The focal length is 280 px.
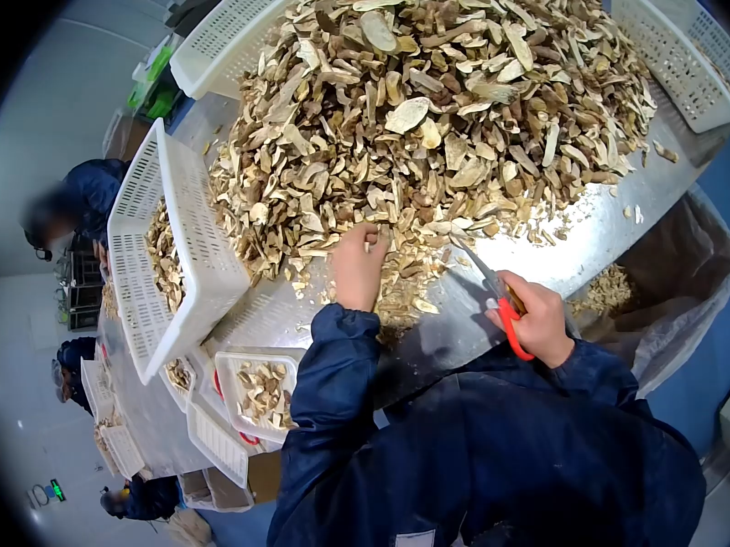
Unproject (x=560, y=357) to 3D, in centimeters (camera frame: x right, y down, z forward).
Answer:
(24.3, 10.3, 27.7)

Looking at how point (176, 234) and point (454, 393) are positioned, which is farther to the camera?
point (176, 234)

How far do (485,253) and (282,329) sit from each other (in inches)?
15.46

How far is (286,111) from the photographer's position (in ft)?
1.088

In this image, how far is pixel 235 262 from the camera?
0.545m

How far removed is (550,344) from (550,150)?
10.19 inches

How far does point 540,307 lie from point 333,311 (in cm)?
25.5

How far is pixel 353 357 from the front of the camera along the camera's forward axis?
35.5cm

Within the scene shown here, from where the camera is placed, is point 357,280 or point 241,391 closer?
point 357,280

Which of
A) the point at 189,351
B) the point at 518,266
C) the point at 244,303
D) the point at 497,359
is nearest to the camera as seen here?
the point at 518,266

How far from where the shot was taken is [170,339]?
1.321 ft

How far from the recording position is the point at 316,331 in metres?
0.367

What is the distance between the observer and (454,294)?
40.2 centimetres

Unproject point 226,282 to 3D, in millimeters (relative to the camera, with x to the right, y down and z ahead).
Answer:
(-262, 14, 486)

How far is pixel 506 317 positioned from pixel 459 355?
129 mm

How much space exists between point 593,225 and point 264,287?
60.3cm

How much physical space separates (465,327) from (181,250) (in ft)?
1.495

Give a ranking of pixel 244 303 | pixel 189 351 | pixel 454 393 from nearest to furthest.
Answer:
1. pixel 454 393
2. pixel 244 303
3. pixel 189 351

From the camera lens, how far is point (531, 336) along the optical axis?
0.938ft

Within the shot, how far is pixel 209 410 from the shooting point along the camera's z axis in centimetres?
66.6

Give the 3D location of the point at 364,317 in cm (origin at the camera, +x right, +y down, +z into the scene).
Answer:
(0.0, 5.5, 35.1)

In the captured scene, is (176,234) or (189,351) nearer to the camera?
(176,234)

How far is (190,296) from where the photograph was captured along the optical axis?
36.8 cm
